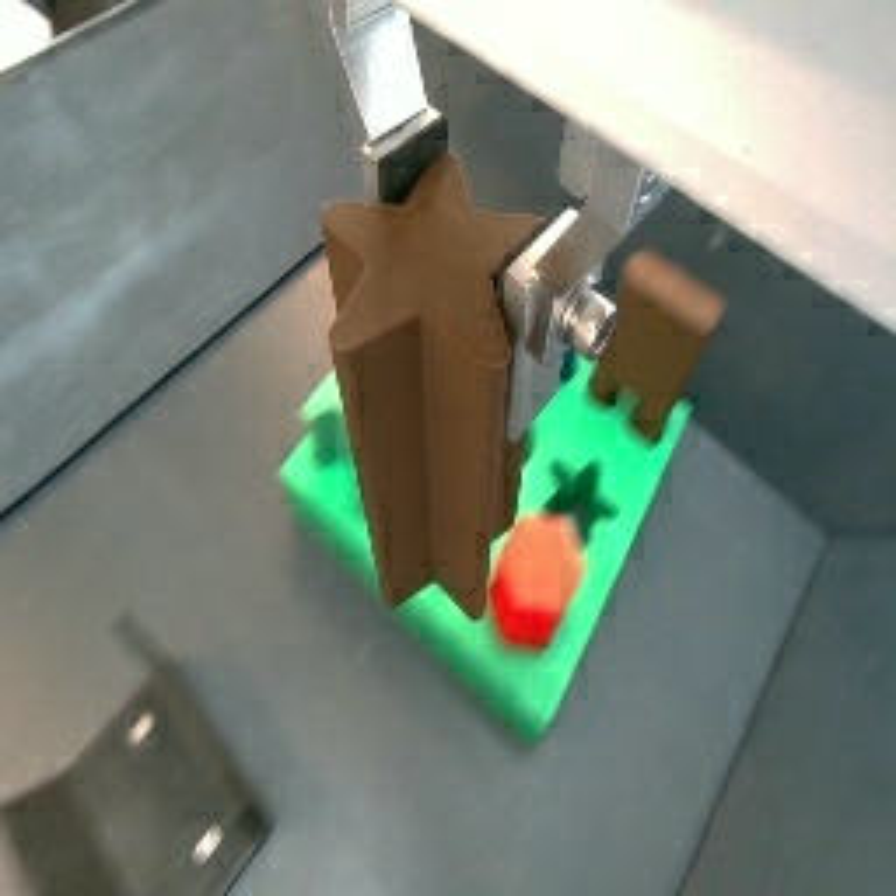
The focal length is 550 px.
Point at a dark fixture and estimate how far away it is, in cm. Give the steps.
Pixel: (141, 789)
Opposite edges: (79, 756), (247, 864)
Apparent size = √((247 − 79)² + (864 − 756)²) = 200 px
Physical size ≈ 12.7 cm
Distance from the camera = focal length × physical size ÷ apparent size = 550 × 12.7 ÷ 200 = 34.9 cm
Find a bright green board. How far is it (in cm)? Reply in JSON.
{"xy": [519, 687], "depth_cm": 34.4}
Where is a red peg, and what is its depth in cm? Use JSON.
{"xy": [533, 582], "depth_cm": 31.7}
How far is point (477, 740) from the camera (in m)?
0.378
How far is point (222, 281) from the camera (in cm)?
51.4
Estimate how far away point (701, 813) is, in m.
0.364
